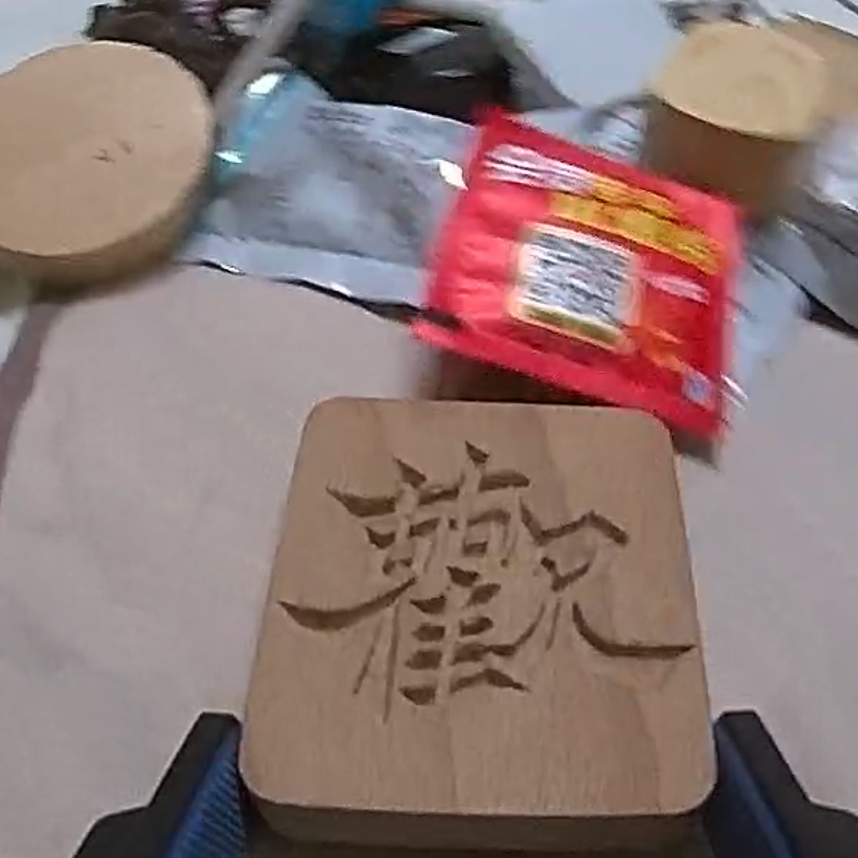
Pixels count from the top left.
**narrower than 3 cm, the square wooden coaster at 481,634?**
no

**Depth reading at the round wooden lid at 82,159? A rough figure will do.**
Estimated at 18 cm.

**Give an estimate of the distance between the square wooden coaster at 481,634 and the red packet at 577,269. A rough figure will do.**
Roughly 8 cm.

